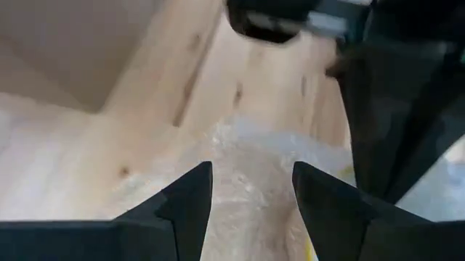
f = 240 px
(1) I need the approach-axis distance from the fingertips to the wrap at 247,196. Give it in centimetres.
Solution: approximately 9.9 centimetres
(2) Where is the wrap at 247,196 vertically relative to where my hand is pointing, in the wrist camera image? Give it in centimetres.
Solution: 8.1 centimetres down
